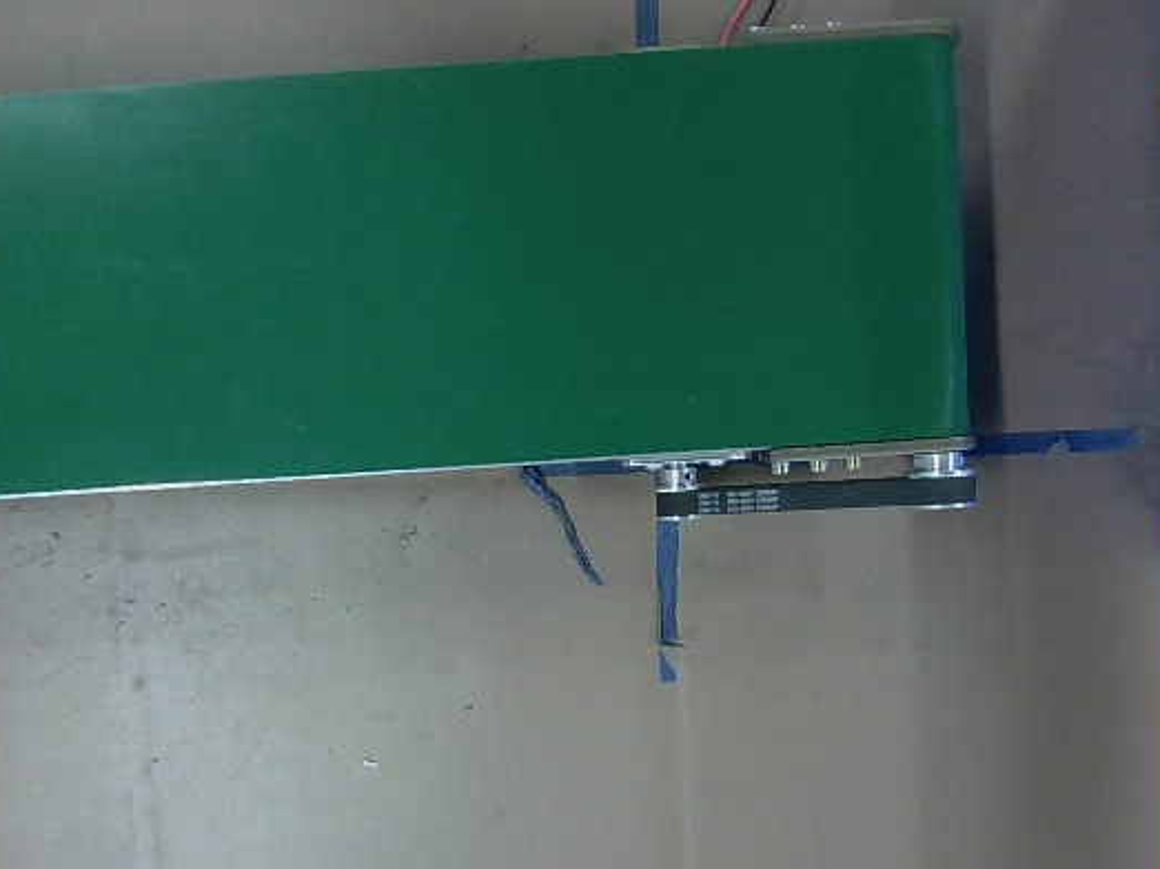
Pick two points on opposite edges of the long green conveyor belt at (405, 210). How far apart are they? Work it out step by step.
True size ≈ 14.7 cm
Edges: (397, 71), (422, 465)
Apparent size = sqrt((422 - 397)^2 + (465 - 71)^2) = 395 px
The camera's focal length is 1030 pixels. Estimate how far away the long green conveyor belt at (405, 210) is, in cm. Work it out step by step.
Distance from the camera = focal length * true size / apparent size = 1030 * 14.7 / 395 = 38.3 cm
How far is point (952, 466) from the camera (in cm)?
39.4
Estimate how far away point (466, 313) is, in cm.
39.1
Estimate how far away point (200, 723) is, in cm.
47.5
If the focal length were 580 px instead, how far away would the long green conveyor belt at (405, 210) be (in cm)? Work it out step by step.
Distance from the camera = focal length * true size / apparent size = 580 * 14.7 / 395 = 21.6 cm
